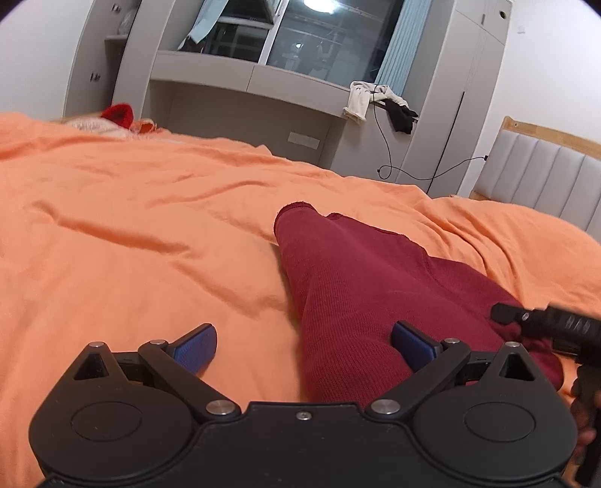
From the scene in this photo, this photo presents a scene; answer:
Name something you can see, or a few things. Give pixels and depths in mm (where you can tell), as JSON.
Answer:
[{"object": "orange bedsheet", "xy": [132, 225], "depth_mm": 214}, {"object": "dark red knit garment", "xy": [353, 285]}, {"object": "padded headboard", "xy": [537, 180], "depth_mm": 961}]

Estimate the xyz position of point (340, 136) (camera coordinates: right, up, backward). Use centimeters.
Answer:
(20.3, 80.0, -167.6)

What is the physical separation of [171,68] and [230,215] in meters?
1.733

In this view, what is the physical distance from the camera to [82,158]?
321 mm

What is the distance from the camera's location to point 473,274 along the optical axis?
0.248 metres

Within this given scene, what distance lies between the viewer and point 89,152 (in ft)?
1.123

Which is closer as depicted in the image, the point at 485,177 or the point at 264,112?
the point at 485,177

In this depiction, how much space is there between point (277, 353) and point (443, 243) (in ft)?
1.233

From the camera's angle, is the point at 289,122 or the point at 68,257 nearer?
the point at 68,257

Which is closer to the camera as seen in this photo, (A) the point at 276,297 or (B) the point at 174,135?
(A) the point at 276,297

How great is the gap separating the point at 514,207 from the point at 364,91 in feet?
4.458

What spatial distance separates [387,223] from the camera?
0.460 metres

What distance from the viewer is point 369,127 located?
5.374 feet

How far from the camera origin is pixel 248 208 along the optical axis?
345mm

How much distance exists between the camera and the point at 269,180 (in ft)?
1.471

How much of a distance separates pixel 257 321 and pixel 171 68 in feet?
6.247

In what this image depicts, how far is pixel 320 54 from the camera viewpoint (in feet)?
6.705

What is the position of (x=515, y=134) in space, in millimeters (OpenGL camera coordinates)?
(1131, 698, -1114)
